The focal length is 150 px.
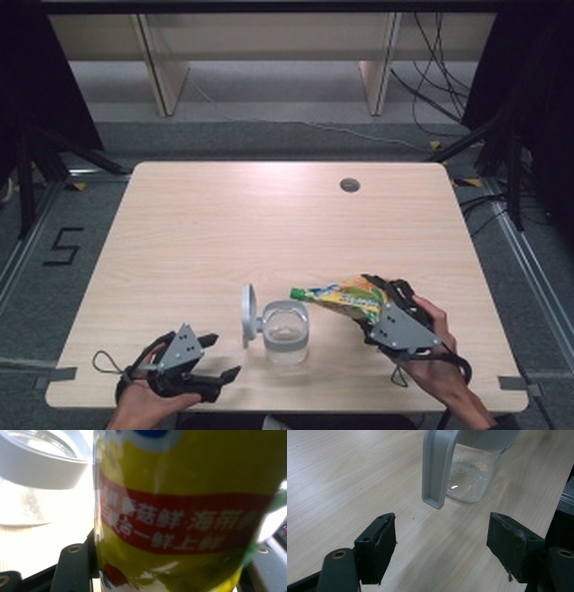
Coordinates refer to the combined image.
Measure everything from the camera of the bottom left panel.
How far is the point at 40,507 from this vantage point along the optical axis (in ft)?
0.608

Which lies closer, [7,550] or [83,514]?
[7,550]

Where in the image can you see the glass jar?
[41, 460]

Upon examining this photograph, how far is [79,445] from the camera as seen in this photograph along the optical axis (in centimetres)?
31.7

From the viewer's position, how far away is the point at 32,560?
0.487ft

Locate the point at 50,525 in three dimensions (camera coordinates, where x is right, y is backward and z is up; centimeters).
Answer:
(-11.3, -18.0, -1.9)

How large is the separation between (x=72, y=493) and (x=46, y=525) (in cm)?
7.2

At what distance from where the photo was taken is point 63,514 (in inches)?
7.86

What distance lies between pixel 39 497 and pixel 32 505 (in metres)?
0.017

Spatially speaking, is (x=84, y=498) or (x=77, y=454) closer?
(x=84, y=498)

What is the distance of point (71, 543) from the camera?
7.25 inches

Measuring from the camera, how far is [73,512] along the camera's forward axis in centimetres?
21.2

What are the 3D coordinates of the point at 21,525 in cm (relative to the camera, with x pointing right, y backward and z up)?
(-13.4, -16.0, -1.6)

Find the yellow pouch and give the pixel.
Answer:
(183, 511)

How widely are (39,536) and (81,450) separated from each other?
0.216m

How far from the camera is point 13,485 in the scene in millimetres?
178

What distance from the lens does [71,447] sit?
297 millimetres

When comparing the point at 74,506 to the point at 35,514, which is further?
the point at 74,506
